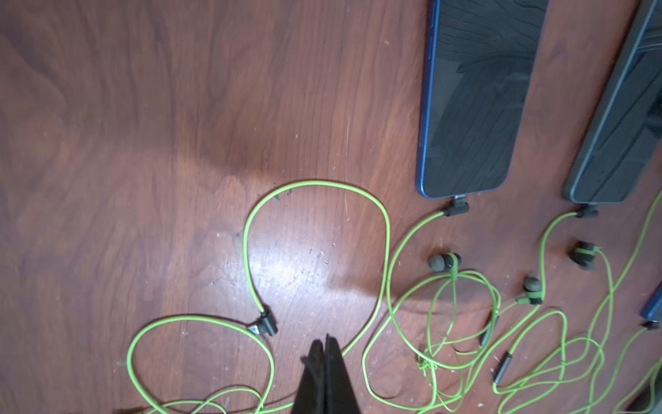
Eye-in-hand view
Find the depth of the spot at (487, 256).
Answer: 205mm
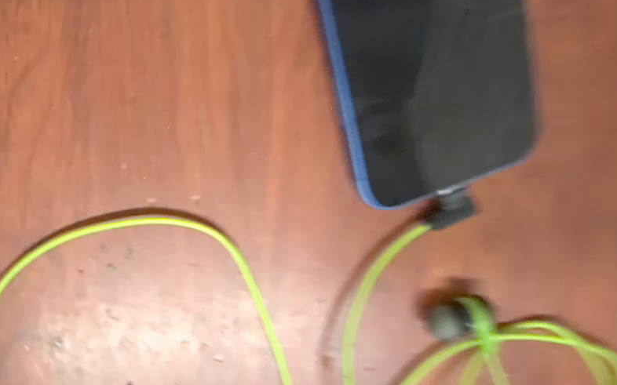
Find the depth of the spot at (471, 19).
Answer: 215mm
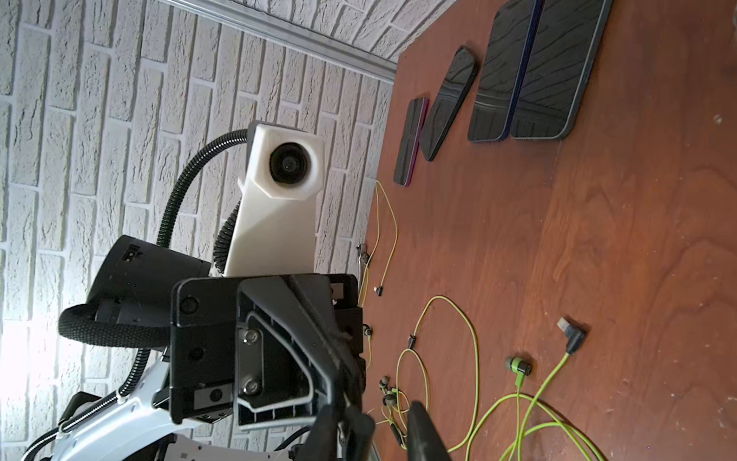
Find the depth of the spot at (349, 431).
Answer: 78mm
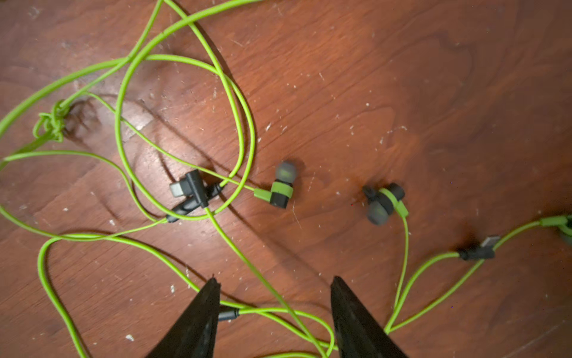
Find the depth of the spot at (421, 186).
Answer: 118mm
